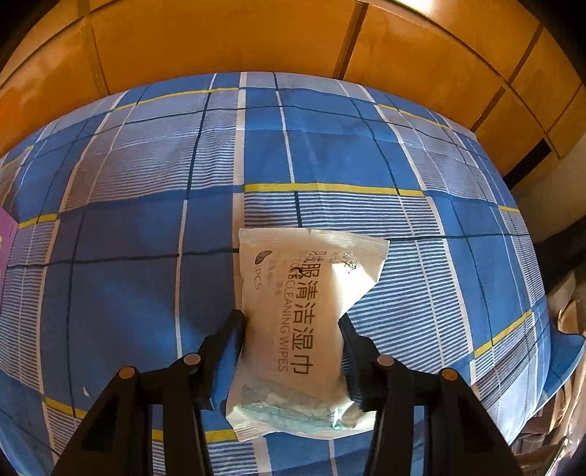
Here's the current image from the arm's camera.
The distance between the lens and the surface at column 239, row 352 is 0.091 m.
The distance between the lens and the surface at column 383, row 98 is 0.279 m.
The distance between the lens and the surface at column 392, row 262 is 0.153 m.
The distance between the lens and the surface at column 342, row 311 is 0.094 m.
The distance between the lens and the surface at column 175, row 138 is 0.172 m.
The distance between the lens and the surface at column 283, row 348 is 0.088 m.
